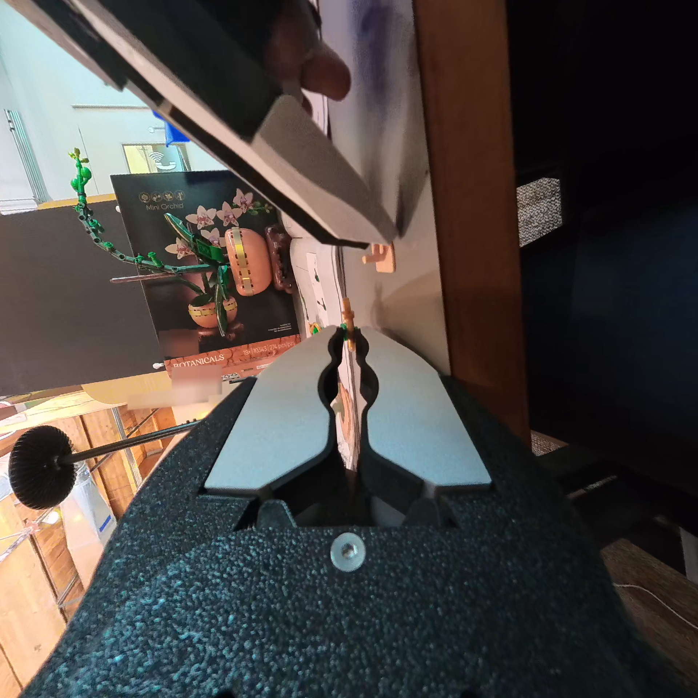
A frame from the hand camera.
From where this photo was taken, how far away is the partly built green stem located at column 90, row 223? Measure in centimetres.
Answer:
32.8 cm.
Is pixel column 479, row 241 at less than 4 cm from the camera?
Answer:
No.
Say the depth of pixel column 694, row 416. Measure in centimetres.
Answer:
13.5 cm.
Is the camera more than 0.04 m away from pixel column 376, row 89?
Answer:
Yes.
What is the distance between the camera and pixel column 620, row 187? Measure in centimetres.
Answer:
22.1 cm.
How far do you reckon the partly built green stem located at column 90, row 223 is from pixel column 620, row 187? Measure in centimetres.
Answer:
50.5 cm.
